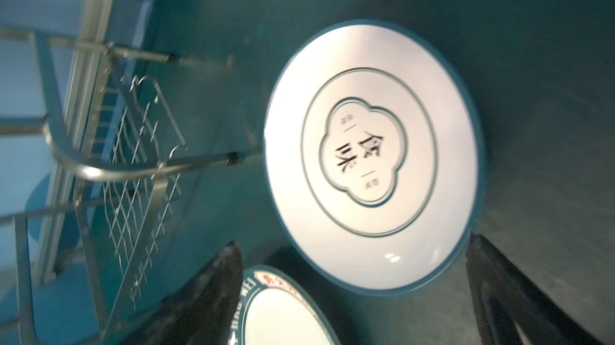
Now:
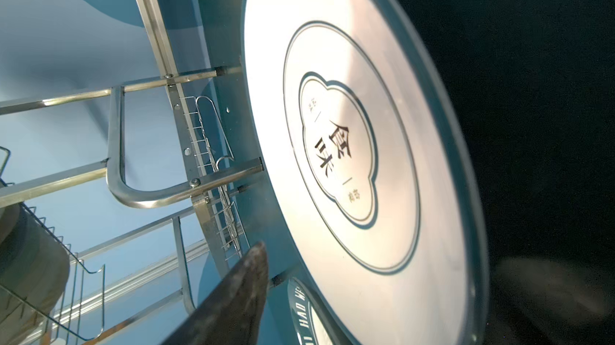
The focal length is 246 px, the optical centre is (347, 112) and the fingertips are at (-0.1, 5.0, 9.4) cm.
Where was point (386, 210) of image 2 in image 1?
[401, 192]
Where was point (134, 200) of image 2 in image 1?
[76, 166]
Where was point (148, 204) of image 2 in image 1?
[91, 173]
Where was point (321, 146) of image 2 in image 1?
[345, 149]
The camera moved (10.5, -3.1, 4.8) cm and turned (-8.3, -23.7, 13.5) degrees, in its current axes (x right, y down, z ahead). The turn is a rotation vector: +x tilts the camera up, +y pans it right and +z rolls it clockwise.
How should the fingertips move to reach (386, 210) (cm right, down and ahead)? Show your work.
Match in image 1: (401, 192)
Lens distortion: small
Corrected for the turn = (401, 192) rotated by (8.3, 23.7, -13.5) degrees = (539, 136)
Shift in x = 539 - 386 = 153 px
Pixels from centre = 539 - 347 = 192 px
Depth = (focal length × move right - pixels from centre × move ahead) / shift = (246 × 10.5 - 192 × 4.8) / 153 = (2583 - 921.6) / 153 = 1661.4 / 153 = 10.9 cm
Right of the camera ≈ 1.7 cm
Down from the camera ≈ 4.1 cm
Offset = (right, down, depth) - fingertips = (1.7, 4.1, 10.9) - (-0.1, 5.0, 9.4) = (1.8, -0.9, 1.5) cm
Between the fingers? no
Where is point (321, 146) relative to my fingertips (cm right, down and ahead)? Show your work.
Match in image 1: (345, 149)
Lens distortion: small
Corrected for the turn = (345, 149) rotated by (8.3, 23.7, -13.5) degrees = (457, 101)
Shift in x = 457 - 321 = 136 px
Pixels from centre = 457 - 347 = 110 px
Depth = (focal length × move right - pixels from centre × move ahead) / shift = (246 × 10.5 - 110 × 4.8) / 136 = (2583 - 528) / 136 = 2055 / 136 = 15.1 cm
Right of the camera = (x - centre x) × depth / focal length = (321 - 347) × 15.1 / 246 = -1.6 cm
Down from the camera = (y - centre y) × depth / focal length = (146 - 112) × 15.1 / 246 = 2.1 cm
Offset = (right, down, depth) - fingertips = (-1.6, 2.1, 15.1) - (-0.1, 5.0, 9.4) = (-1.5, -2.9, 5.7) cm
Between the fingers? no
